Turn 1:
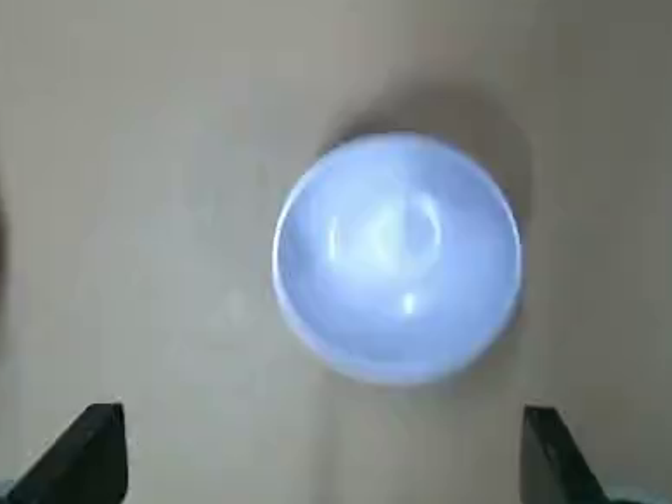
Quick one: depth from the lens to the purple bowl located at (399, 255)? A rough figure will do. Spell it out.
forty-two centimetres
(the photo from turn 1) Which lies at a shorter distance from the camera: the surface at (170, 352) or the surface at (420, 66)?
the surface at (420, 66)
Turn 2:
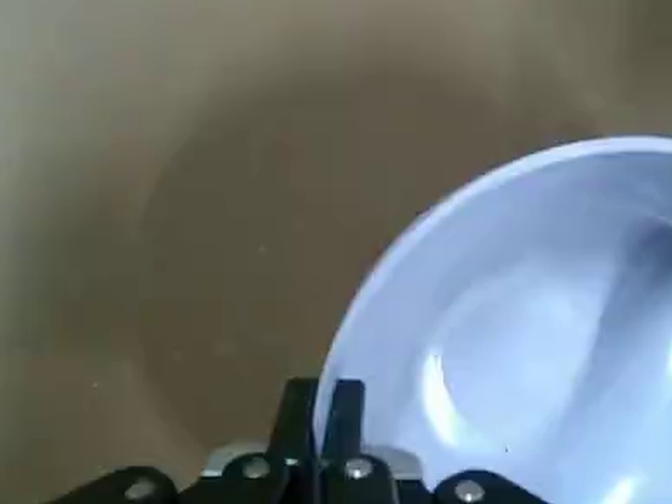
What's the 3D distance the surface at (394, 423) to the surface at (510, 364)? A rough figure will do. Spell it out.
four centimetres
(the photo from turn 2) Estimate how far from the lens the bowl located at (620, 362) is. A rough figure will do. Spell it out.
nineteen centimetres
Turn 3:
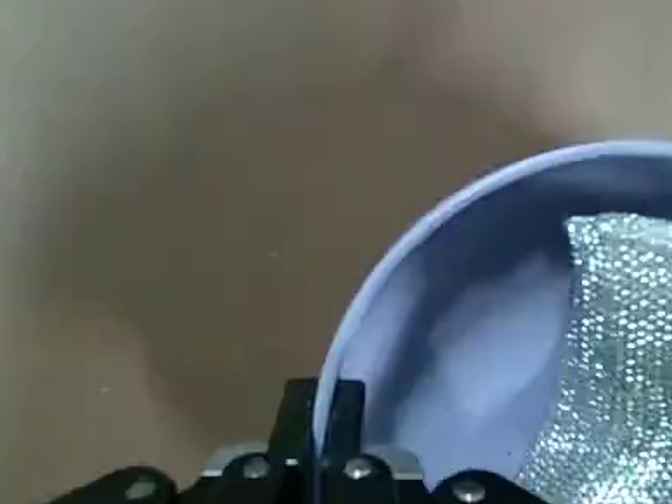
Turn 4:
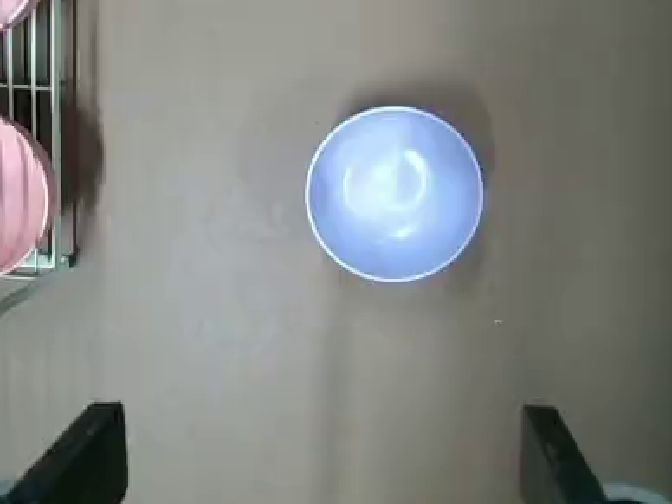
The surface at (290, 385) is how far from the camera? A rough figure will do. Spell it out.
sixty-one centimetres
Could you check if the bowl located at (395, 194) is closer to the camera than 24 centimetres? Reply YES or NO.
NO
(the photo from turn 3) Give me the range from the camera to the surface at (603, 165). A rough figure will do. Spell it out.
fifteen centimetres
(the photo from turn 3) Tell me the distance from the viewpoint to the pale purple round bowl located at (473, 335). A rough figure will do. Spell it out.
nineteen centimetres
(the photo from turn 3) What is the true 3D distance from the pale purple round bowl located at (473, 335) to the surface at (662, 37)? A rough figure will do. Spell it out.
ten centimetres
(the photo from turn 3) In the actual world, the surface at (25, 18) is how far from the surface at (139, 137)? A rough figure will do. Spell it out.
four centimetres
